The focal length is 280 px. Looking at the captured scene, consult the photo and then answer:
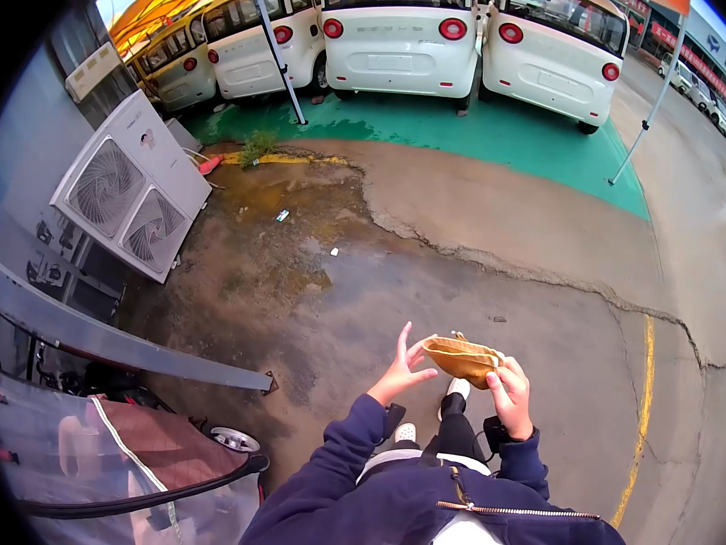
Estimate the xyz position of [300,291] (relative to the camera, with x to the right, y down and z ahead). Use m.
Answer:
(-0.373, 0.108, 1.644)

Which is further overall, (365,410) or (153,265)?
(153,265)

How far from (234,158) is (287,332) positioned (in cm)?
174.8

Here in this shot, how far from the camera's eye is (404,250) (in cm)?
163.3

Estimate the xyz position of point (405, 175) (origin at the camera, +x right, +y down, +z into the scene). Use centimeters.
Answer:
(28.5, -67.6, 184.9)

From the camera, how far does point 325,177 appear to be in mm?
1982

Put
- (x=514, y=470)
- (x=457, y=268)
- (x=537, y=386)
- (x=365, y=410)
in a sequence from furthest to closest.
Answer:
(x=457, y=268) > (x=537, y=386) > (x=365, y=410) > (x=514, y=470)

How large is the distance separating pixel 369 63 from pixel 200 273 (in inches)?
78.12

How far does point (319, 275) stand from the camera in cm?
165.1

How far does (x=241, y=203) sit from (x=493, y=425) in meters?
2.129

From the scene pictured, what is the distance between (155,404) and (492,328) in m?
1.998

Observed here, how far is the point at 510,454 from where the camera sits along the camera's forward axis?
0.323 metres

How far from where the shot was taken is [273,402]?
139.3 centimetres

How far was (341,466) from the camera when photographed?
0.365m

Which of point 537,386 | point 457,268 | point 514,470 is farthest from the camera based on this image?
point 457,268

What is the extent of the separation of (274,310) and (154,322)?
1094mm

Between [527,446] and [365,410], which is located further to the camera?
[365,410]

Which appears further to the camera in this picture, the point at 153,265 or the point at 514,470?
the point at 153,265

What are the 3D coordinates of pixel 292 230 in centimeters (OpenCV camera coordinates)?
(-47.3, -28.3, 181.5)

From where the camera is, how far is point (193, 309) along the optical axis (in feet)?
5.586

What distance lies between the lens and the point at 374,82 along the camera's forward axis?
5.906 ft

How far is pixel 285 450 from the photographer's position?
3.978 feet

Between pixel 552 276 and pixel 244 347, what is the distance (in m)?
1.907
